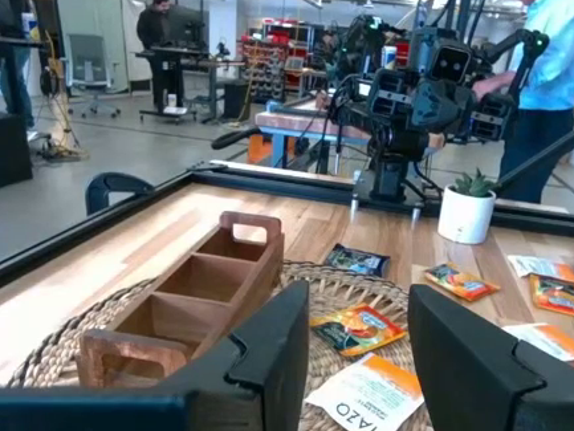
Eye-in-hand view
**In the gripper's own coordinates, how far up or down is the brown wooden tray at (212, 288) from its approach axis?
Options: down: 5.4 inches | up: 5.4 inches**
down: 5.4 inches

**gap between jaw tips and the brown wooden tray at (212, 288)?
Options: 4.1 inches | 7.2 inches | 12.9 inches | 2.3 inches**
12.9 inches

